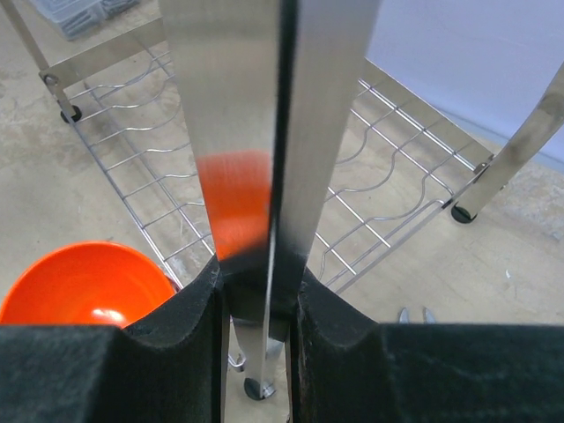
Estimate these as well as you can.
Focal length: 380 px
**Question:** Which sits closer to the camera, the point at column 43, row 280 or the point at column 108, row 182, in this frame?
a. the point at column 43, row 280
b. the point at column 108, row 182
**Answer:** a

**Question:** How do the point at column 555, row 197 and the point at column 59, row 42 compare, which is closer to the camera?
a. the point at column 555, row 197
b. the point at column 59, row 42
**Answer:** a

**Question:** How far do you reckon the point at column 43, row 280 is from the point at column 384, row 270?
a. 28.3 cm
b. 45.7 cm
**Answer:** a

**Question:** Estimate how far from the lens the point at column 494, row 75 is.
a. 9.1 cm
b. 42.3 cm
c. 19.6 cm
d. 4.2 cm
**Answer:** b

